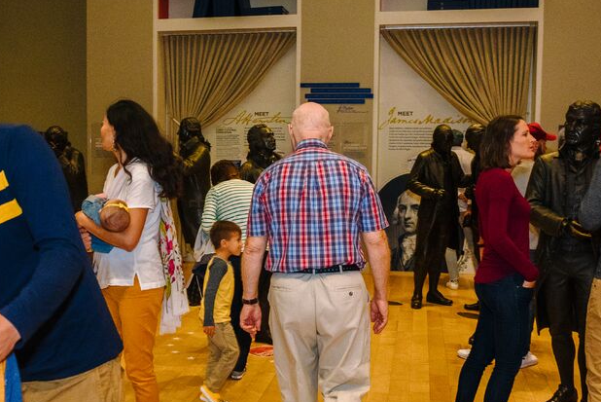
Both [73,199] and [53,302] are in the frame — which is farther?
[73,199]

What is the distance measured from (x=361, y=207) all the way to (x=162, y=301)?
1019 millimetres

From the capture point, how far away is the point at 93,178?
961 cm

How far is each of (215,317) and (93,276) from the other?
8.79 ft

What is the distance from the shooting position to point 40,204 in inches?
56.8

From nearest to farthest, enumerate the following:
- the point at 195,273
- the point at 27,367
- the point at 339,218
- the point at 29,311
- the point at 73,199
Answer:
the point at 29,311, the point at 27,367, the point at 339,218, the point at 195,273, the point at 73,199

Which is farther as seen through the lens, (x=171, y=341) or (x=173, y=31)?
(x=173, y=31)

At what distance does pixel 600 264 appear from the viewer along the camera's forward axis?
10.7 ft

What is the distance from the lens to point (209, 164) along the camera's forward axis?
26.5 ft

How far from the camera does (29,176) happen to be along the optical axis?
1.46 metres

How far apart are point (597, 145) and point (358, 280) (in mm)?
1645

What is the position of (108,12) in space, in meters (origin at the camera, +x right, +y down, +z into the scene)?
(-2.20, -2.17, 9.05)

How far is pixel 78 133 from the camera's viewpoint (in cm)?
1066

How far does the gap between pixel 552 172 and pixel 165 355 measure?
2.77 metres

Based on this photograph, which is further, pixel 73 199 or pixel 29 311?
pixel 73 199

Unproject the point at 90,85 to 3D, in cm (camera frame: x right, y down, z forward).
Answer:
(-243, -134, 911)

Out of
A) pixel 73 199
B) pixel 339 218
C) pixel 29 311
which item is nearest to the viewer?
pixel 29 311

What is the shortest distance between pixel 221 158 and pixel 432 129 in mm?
2482

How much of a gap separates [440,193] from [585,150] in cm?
302

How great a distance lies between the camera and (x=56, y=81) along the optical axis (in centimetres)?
1049

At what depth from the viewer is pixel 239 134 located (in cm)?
948

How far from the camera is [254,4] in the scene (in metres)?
9.30

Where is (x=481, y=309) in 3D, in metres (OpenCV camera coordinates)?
(0.79, 0.48, 3.62)
